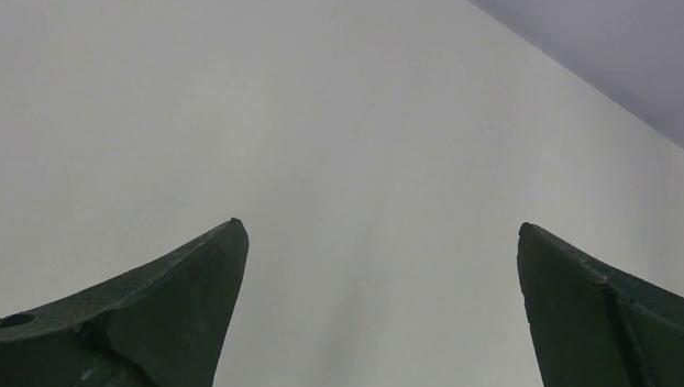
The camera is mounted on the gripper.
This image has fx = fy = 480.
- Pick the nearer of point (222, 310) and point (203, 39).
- Point (222, 310)
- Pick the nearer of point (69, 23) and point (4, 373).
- Point (4, 373)
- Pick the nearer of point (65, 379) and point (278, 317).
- Point (65, 379)
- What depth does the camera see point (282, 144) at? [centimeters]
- 42.2 cm
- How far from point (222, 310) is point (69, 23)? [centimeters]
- 35.4 cm
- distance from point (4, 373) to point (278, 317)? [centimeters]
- 31.8 cm
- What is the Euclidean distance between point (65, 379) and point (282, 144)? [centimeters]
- 36.0 cm
